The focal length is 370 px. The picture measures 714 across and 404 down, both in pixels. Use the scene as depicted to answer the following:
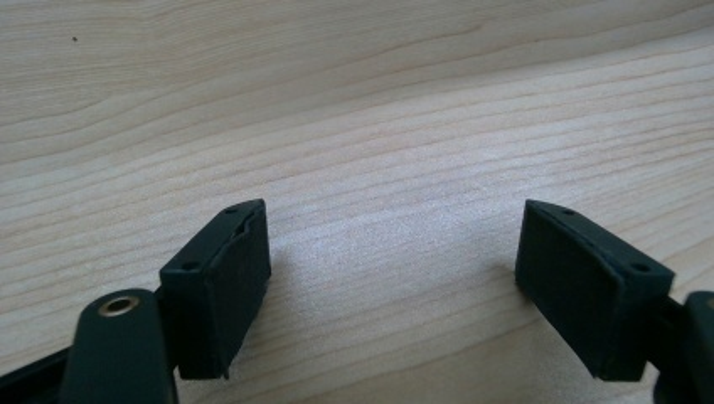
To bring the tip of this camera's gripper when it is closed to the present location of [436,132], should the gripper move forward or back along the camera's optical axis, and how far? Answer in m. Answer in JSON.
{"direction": "forward", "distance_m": 0.018}

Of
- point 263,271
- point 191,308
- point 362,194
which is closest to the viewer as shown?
point 191,308

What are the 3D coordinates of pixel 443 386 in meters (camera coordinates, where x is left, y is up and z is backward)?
(-0.022, -0.047, -0.092)

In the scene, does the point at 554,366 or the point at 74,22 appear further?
the point at 74,22

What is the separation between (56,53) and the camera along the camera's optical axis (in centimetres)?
15.3

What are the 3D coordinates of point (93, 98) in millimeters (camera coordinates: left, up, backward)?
(102, 40, -140)

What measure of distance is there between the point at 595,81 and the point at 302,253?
0.132 meters

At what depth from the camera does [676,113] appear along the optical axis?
5.32 inches

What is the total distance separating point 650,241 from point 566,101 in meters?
0.058

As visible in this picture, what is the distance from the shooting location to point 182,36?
0.158 metres

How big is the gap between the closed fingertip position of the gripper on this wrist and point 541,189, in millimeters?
53

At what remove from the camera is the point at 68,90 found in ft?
0.468

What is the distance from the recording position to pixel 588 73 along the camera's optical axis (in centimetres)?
14.6

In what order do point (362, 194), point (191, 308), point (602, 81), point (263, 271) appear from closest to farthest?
1. point (191, 308)
2. point (263, 271)
3. point (362, 194)
4. point (602, 81)

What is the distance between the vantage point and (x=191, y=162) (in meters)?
0.126

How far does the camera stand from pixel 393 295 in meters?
0.103

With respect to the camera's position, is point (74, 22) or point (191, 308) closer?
point (191, 308)

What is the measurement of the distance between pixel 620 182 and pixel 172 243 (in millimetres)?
146

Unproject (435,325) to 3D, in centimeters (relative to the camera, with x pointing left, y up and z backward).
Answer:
(-2.1, -3.4, -9.9)

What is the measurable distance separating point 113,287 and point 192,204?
0.105 feet

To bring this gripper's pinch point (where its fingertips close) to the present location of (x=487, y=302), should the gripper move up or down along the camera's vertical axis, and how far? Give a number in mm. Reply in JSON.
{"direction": "down", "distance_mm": 21}

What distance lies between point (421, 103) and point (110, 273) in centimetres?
11.8

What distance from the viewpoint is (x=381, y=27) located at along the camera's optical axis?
0.525 feet

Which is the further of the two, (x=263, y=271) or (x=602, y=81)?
(x=602, y=81)

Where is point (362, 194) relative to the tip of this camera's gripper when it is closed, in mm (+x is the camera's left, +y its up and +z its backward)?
(8, 10, -6)

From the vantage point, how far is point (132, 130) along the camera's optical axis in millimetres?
133
